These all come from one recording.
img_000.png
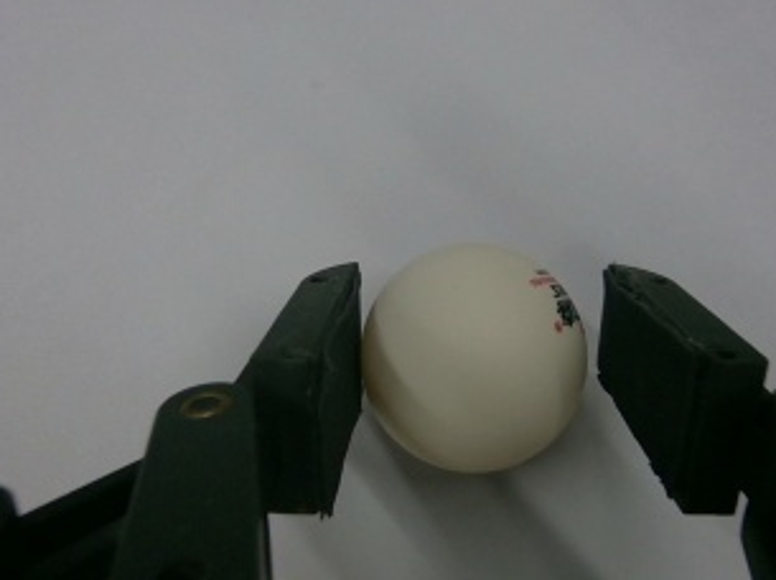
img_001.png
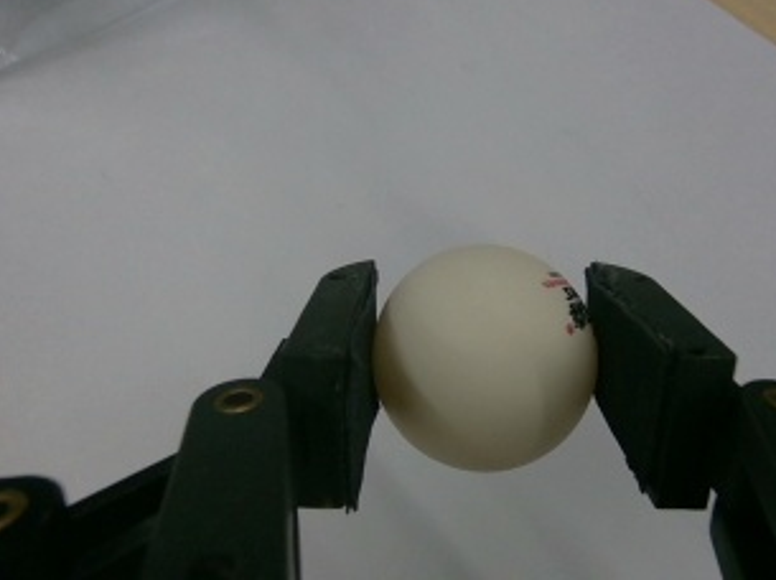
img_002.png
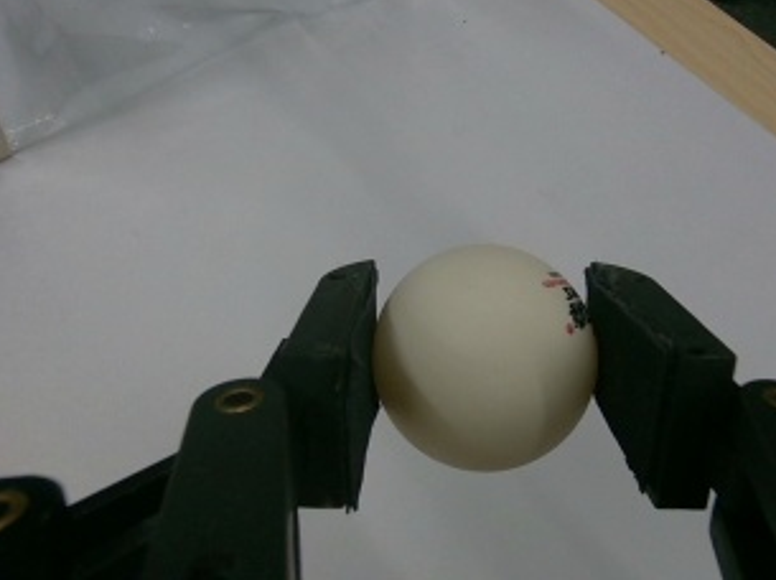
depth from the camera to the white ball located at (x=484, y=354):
3.4 inches.
